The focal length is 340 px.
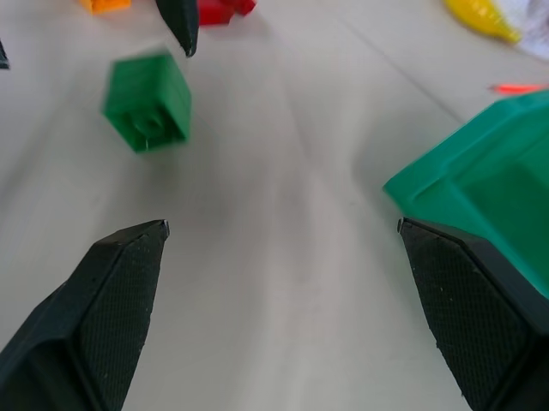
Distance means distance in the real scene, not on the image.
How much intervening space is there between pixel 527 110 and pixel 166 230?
0.186m

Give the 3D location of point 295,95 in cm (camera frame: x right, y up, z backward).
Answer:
(1.9, 8.3, -25.7)

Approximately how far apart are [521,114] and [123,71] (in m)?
0.207

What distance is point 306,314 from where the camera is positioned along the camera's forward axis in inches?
6.70

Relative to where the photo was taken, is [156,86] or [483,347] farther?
[156,86]

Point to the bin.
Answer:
(490,181)

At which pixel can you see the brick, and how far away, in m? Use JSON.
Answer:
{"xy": [147, 101], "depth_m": 0.166}

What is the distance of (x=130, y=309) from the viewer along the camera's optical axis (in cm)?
7.4

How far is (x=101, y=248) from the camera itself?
0.072 metres

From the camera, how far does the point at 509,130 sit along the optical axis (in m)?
0.179

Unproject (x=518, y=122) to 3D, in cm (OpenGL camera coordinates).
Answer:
(13.1, 4.3, -17.6)

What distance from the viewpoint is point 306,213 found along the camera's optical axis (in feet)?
0.666

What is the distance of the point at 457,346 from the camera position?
72mm

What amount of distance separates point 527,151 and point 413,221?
7.66 inches

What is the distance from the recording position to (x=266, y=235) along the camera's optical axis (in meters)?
0.189

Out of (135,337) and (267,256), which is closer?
(135,337)

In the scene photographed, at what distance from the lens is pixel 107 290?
64 millimetres

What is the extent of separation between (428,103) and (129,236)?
0.969ft

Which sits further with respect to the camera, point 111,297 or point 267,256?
point 267,256
